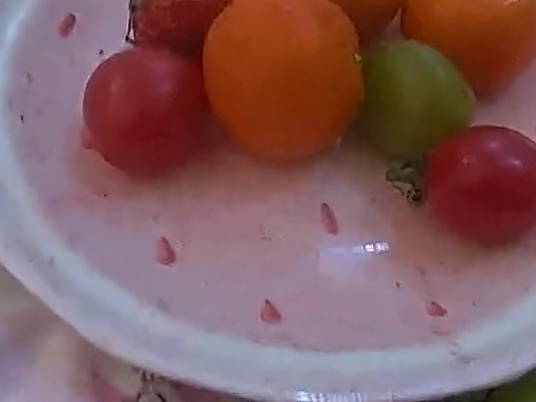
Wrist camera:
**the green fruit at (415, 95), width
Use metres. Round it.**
around 0.03 metres

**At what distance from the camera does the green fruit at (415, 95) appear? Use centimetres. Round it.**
around 15 centimetres

